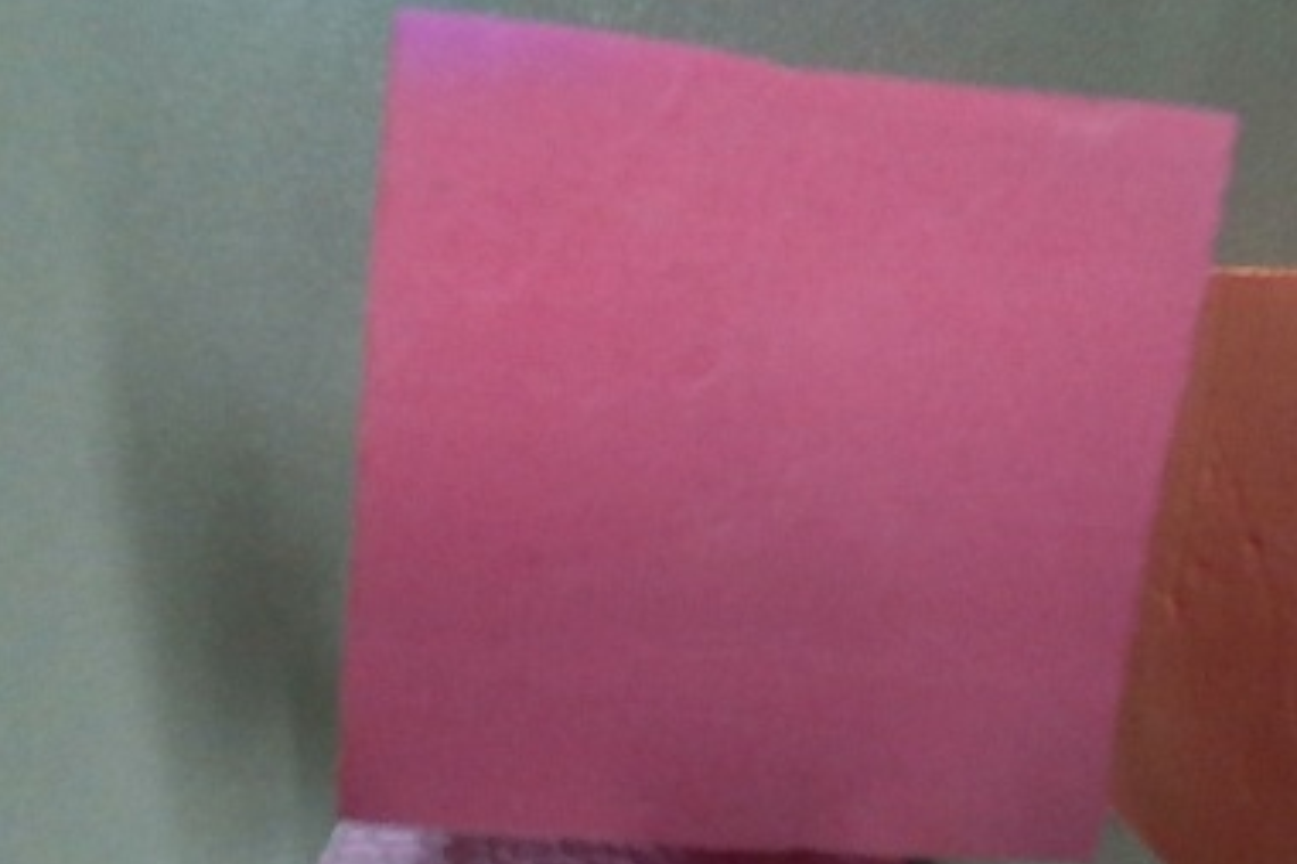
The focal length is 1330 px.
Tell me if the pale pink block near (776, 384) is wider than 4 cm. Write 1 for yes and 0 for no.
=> 1
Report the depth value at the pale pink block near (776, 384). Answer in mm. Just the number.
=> 94
